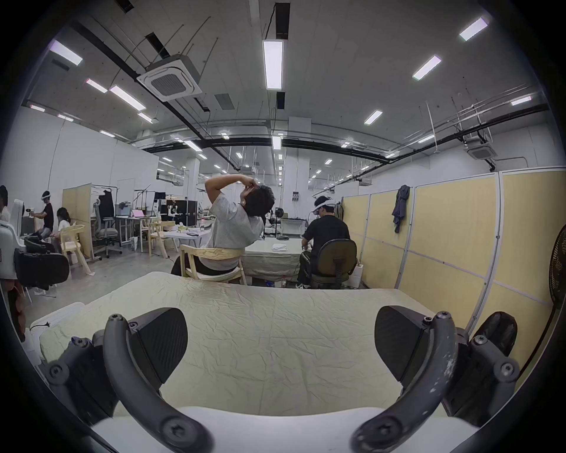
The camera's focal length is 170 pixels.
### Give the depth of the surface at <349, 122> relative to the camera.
6.10 meters

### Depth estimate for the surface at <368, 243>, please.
2.25 meters

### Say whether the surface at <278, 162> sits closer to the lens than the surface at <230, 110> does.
no

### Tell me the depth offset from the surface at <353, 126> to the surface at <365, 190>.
2.95 meters

